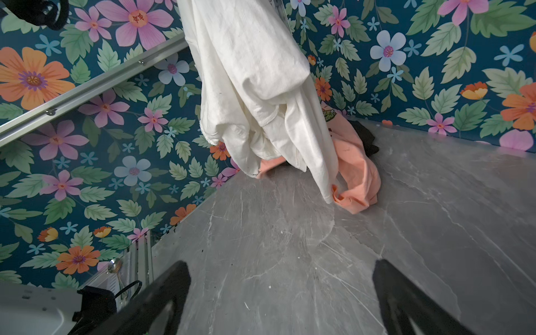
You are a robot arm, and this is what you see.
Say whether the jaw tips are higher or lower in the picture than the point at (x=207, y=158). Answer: lower
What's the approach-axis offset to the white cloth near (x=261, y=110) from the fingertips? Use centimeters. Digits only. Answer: 19.9
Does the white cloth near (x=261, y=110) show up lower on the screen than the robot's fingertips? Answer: no
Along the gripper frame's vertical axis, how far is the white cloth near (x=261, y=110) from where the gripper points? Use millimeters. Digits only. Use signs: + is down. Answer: -30
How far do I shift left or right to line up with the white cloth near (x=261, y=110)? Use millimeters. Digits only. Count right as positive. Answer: -21
